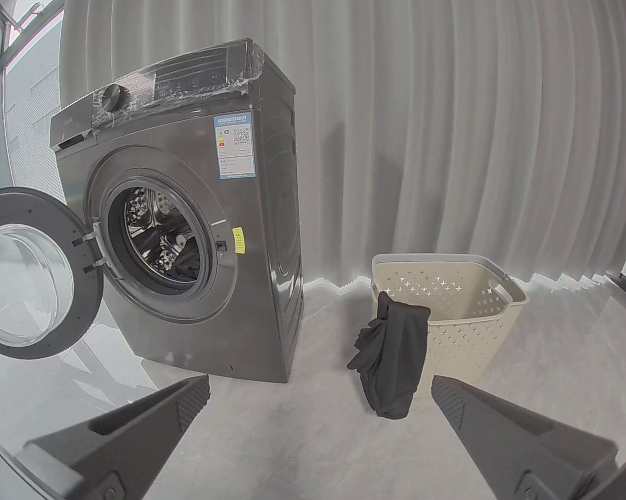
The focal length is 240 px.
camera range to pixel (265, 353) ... 59.0 cm
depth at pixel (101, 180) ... 43.3 cm
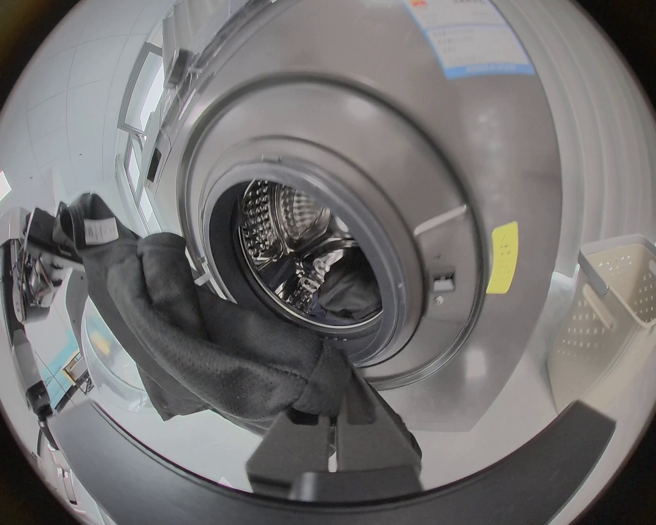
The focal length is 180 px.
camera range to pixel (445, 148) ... 8.4 cm
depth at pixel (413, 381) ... 20.1 cm
